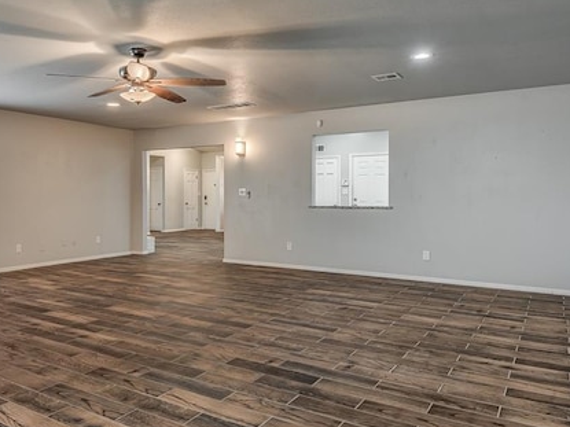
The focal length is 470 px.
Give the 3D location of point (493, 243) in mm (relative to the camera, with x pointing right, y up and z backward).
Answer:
(2662, -384, -6313)

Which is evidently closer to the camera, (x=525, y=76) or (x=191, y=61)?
(x=191, y=61)

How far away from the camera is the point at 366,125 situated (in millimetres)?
7123

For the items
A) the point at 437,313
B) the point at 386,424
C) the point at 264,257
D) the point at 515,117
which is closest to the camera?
the point at 386,424

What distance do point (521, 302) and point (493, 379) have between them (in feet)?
8.73

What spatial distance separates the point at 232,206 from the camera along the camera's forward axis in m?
8.32

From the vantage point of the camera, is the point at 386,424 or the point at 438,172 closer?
the point at 386,424

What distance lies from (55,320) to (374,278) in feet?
14.2

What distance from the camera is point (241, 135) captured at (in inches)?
321

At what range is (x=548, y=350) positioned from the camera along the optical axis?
3.80 m

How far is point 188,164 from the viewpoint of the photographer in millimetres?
14888

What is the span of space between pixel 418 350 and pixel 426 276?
10.4 feet

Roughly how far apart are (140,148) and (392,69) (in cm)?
590

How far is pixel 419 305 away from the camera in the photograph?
525 cm

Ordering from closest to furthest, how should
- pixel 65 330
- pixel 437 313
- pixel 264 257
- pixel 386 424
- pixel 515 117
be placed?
1. pixel 386 424
2. pixel 65 330
3. pixel 437 313
4. pixel 515 117
5. pixel 264 257

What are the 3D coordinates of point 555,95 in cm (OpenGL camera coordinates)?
(323, 143, -594)

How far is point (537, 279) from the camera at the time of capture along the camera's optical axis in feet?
20.0

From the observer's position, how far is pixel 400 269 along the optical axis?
272 inches

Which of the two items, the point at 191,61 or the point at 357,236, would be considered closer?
the point at 191,61

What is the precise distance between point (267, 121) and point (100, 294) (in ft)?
13.1

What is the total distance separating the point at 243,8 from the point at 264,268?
5024 millimetres

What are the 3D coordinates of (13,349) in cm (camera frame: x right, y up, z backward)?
(-209, -104, -346)

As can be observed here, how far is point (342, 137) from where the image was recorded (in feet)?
36.0
